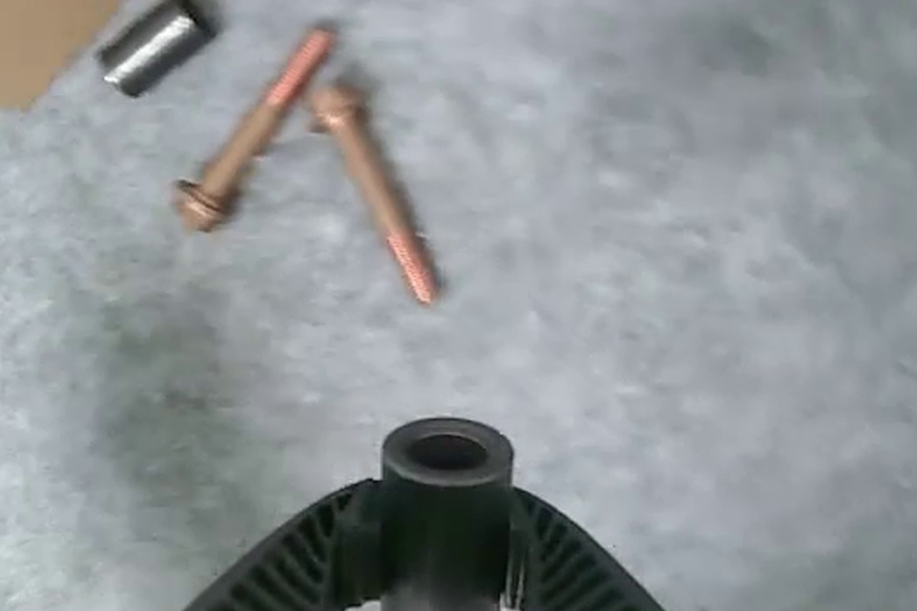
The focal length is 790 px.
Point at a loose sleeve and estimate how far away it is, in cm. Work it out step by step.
Location: (156, 45)
Opposite edges: (107, 82), (203, 7)
Size in the image = √((203 − 107)² + (82 − 7)²) = 122 px
Real size ≈ 3.9 cm
Distance from the camera = focal length × real size ÷ size in the image = 790 × 3.9 ÷ 122 = 25.3 cm
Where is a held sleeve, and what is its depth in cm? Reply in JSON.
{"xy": [440, 564], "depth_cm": 11.1}
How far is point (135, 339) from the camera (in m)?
0.288
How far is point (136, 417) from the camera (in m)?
0.293
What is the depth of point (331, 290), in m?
0.270
